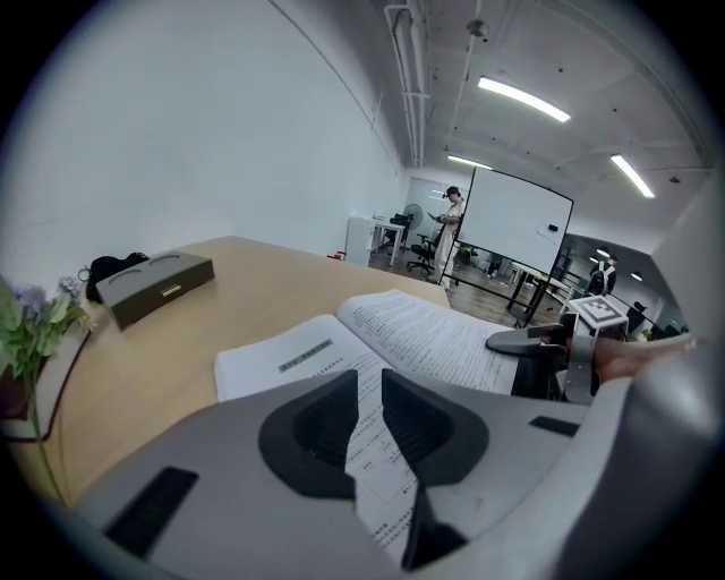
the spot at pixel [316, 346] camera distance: 8.3 in
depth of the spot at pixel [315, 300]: 13.2 in
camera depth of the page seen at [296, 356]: 7.4 in
